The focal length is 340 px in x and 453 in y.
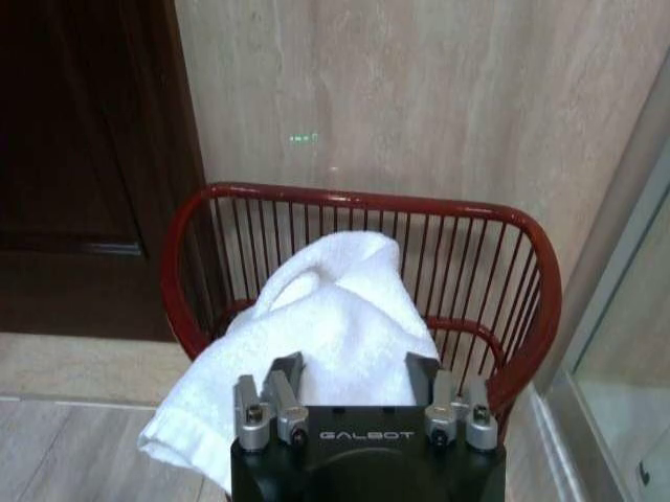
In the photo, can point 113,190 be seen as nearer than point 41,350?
Yes

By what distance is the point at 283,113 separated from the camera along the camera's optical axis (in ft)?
1.257

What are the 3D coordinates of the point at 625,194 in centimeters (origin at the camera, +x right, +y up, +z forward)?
(31.6, 5.2, 36.9)

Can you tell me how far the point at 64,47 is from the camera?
46.7 cm

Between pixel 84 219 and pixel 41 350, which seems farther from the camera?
pixel 41 350

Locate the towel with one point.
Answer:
(333, 298)

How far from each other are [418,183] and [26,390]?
842mm

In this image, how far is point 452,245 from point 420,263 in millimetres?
43

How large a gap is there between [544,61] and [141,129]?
20.90 inches

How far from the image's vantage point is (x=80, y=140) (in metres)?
0.530

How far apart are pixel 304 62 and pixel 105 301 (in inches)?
23.43

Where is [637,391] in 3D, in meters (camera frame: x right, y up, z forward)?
(0.340, -0.114, 0.382)

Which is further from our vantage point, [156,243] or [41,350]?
[41,350]

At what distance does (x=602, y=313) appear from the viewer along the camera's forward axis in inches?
16.41

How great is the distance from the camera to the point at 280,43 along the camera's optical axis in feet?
1.148

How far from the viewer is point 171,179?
1.352 ft

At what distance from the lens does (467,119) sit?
0.370m

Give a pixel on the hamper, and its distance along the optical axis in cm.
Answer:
(366, 199), 39.6 cm

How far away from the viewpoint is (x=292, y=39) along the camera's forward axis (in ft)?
1.141
